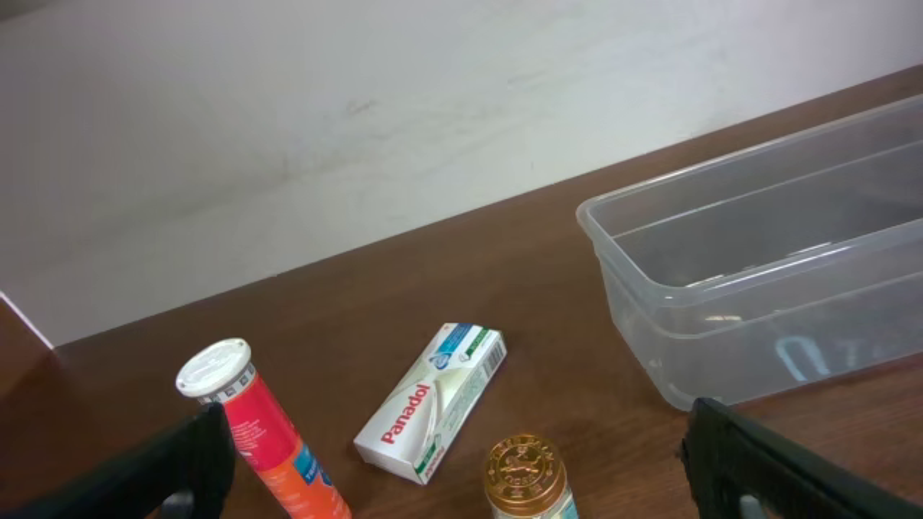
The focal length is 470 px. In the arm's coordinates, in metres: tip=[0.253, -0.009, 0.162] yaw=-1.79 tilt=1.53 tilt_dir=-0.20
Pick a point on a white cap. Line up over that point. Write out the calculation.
White cap: at (214, 366)
Where the gripper would land: below the picture
Offset right in the picture ≈ -0.121 m
Offset up in the picture ≈ 0.087 m
Picture right, in the arm's axes = (cos(yaw), sin(yaw)) = (cos(-1.79), sin(-1.79)) = (-0.217, -0.976)
Picture up, in the arm's axes = (-sin(yaw), cos(yaw)) = (0.976, -0.217)
Move = offset right × picture right + offset up × picture up = -0.121 × (-0.217, -0.976) + 0.087 × (0.976, -0.217) = (0.111, 0.099) m
Target = tip + move = (0.253, -0.009) + (0.111, 0.099) = (0.364, 0.090) m
Length of the move = √(0.111² + 0.099²) = 0.149 m
Lined up before moving (within 0.02 m)? 0.149 ≥ 0.02, so no
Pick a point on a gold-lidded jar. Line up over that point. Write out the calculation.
Gold-lidded jar: at (530, 476)
Where the gripper would land: below the picture
Offset right in the picture ≈ -0.001 m
Offset up in the picture ≈ 0.069 m
Picture right, in the arm's axes = (cos(yaw), sin(yaw)) = (cos(-1.79), sin(-1.79)) = (-0.217, -0.976)
Picture up, in the arm's axes = (-sin(yaw), cos(yaw)) = (0.976, -0.217)
Move = offset right × picture right + offset up × picture up = -0.001 × (-0.217, -0.976) + 0.069 × (0.976, -0.217) = (0.068, -0.014) m
Target = tip + move = (0.253, -0.009) + (0.068, -0.014) = (0.321, -0.023) m
Length of the move = √(0.068² + (-0.014)²) = 0.069 m
Lined up before moving (within 0.02 m)? 0.069 ≥ 0.02, so no
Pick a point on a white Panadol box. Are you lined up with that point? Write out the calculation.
White Panadol box: at (434, 400)
Where the gripper would land: below the picture
Offset right in the picture ≈ -0.060 m
Offset up in the picture ≈ 0.157 m
Picture right, in the arm's axes = (cos(yaw), sin(yaw)) = (cos(-1.79), sin(-1.79)) = (-0.217, -0.976)
Picture up, in the arm's axes = (-sin(yaw), cos(yaw)) = (0.976, -0.217)
Move = offset right × picture right + offset up × picture up = -0.060 × (-0.217, -0.976) + 0.157 × (0.976, -0.217) = (0.166, 0.024) m
Target = tip + move = (0.253, -0.009) + (0.166, 0.024) = (0.419, 0.015) m
Length of the move = √(0.166² + 0.024²) = 0.168 m
Lined up (within 0.02 m)? 0.168 ≥ 0.02, so no
